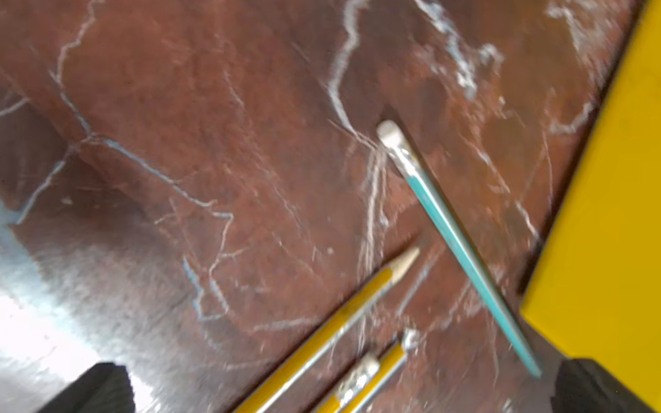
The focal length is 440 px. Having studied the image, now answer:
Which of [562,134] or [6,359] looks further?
[562,134]

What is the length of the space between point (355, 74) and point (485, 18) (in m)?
0.053

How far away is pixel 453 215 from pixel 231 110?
0.101 m

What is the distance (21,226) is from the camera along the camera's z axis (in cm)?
10.8

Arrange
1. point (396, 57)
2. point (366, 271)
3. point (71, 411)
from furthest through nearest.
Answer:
1. point (366, 271)
2. point (396, 57)
3. point (71, 411)

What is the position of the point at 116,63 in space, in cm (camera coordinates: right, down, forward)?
(-5.0, -3.2, 10.1)

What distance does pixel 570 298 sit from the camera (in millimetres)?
197

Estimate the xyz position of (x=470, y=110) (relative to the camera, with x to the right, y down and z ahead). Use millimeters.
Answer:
(52, -34, 160)

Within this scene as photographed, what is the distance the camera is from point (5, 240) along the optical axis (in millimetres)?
108

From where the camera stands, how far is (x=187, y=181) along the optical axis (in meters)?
0.122

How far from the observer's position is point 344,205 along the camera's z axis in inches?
5.96

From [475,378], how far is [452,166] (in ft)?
0.398

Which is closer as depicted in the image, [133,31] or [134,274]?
[133,31]

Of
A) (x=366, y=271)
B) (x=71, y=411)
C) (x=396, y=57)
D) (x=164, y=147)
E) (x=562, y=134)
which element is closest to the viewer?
(x=71, y=411)

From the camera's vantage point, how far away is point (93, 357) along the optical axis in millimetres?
132

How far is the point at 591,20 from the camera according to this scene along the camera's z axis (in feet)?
0.561

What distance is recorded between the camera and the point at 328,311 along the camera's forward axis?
169mm

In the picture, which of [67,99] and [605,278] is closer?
[67,99]

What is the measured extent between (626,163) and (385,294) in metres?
0.111

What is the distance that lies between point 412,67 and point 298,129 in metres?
0.043

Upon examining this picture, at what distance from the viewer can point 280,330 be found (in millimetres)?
161

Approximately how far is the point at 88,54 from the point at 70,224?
4.0 cm

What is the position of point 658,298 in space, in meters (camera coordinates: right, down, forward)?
(0.122, 0.031, 0.168)
